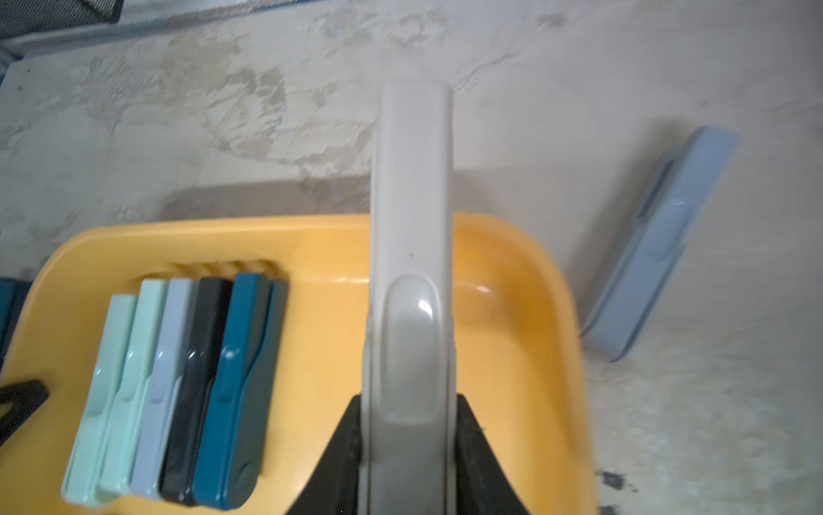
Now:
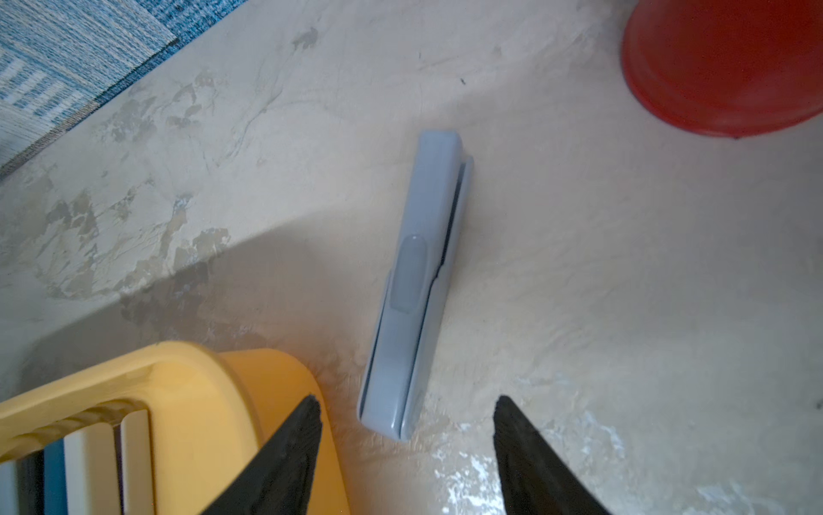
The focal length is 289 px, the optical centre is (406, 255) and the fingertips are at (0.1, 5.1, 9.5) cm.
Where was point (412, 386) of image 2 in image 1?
[646, 321]
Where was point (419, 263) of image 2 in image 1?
[678, 225]
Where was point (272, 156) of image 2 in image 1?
[498, 103]
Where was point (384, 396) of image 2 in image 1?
[619, 320]
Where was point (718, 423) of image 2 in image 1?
out of view
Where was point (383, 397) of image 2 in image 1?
[618, 321]
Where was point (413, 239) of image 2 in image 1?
[677, 206]
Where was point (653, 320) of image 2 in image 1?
out of view
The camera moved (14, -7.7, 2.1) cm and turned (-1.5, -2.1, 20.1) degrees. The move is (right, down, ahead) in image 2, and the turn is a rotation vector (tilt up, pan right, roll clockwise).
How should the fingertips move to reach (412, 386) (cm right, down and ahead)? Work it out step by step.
Same point in image 1: (646, 321)
Lens distortion: small
Without the rotation = (646, 321) rotated by (1.5, 2.1, -20.1) degrees = (671, 224)
Parallax in x = 671 − 412 = 259 px
Pixels from centre = 671 − 406 = 265 px
Depth = (focal length × move right − pixels from centre × move ahead) ÷ parallax = (289 × 14 − 265 × 2.1) ÷ 259 = (4046 − 556.5) ÷ 259 = 3489.5 ÷ 259 = 13.5 cm
Right of the camera ≈ 0.2 cm
Down from the camera ≈ 5.7 cm
From the fingertips = (right, down, depth) − fingertips = (0.2, 5.7, 13.5) − (0.1, 5.1, 9.5) = (0.1, 0.6, 4.0) cm
If I closed now, would that point be between the fingertips? no
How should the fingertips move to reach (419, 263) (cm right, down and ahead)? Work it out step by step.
Same point in image 1: (678, 225)
Lens distortion: small
Without the rotation = (678, 225) rotated by (1.5, 2.1, -20.1) degrees = (671, 119)
Parallax in x = 671 − 419 = 252 px
Pixels from centre = 671 − 406 = 265 px
Depth = (focal length × move right − pixels from centre × move ahead) ÷ parallax = (289 × 14 − 265 × 2.1) ÷ 252 = (4046 − 556.5) ÷ 252 = 3489.5 ÷ 252 = 13.8 cm
Right of the camera = (x − centre x) × depth ÷ focal length = (419 − 406) × 13.8 ÷ 289 = 0.6 cm
Down from the camera = (y − centre y) × depth ÷ focal length = (263 − 255) × 13.8 ÷ 289 = 0.4 cm
From the fingertips = (right, down, depth) − fingertips = (0.6, 0.4, 13.8) − (0.1, 5.1, 9.5) = (0.5, -4.7, 4.3) cm
If I closed now, would that point be between the fingertips? no
